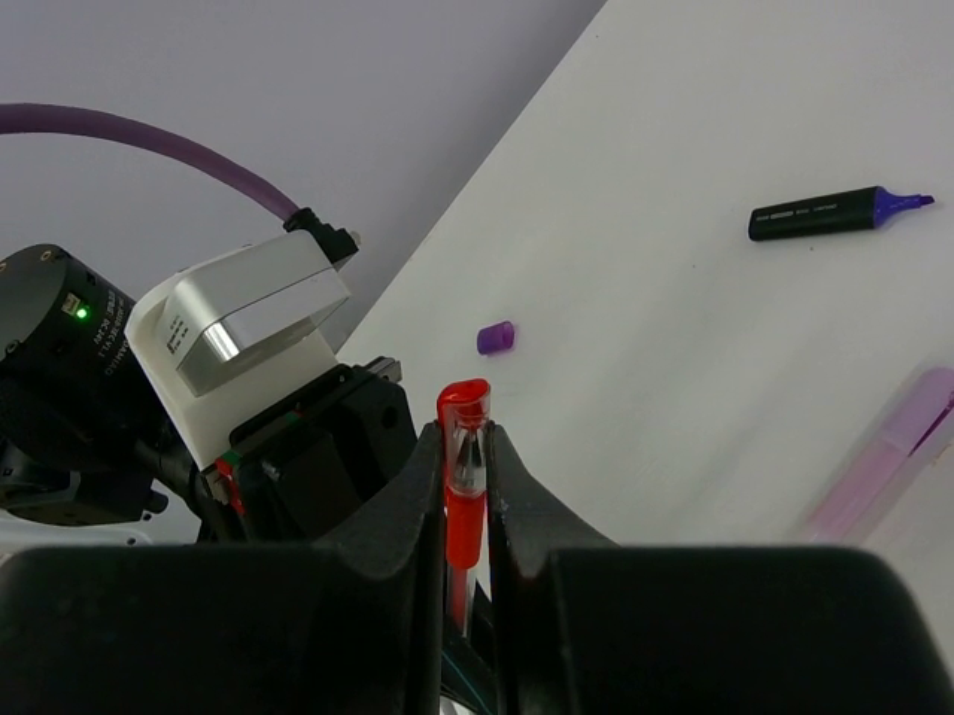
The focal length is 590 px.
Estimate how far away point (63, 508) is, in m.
0.255
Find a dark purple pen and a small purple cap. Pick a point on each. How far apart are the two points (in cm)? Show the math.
Dark purple pen: at (859, 209), depth ≈ 34.1 cm
Small purple cap: at (495, 338), depth ≈ 50.8 cm
Offset in the image plane ≈ 22.1 cm
Depth offset = 50.8 - 34.1 = 16.7 cm
Straight-line distance = √(offset in the image plane² + depth offset²) = √(22.1² + 16.7²) = 27.7 cm
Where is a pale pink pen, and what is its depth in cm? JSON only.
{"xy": [926, 405], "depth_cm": 27.9}
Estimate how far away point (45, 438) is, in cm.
21.4
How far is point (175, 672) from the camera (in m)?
0.030
